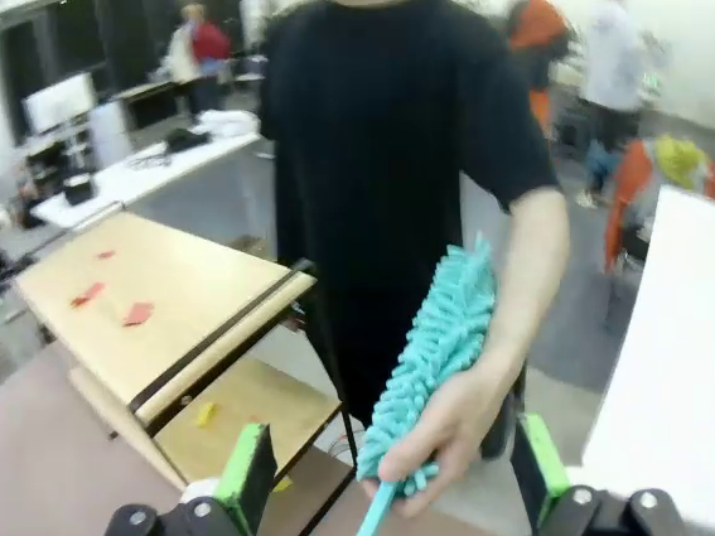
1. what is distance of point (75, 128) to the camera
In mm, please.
Roughly 4184 millimeters from the viewpoint.
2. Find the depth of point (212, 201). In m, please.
The depth is 3.482 meters.
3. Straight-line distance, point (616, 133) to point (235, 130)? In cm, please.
Approximately 238.1 centimeters.
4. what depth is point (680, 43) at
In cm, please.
Maybe 363.2 centimeters.
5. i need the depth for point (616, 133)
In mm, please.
Roughly 2613 millimeters.
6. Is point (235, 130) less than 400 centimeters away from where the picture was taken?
yes
